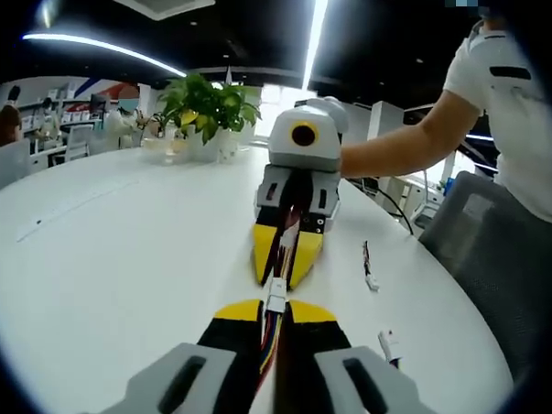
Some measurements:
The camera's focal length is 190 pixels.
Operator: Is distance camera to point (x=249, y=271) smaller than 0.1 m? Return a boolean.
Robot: false
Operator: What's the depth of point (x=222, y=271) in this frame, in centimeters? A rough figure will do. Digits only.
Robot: 15
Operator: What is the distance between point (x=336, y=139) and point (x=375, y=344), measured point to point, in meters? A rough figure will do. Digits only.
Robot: 0.18
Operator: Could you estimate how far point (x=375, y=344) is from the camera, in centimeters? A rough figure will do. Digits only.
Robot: 9
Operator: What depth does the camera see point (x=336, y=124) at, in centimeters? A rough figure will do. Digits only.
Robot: 19
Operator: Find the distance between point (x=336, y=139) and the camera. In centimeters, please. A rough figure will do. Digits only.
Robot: 18
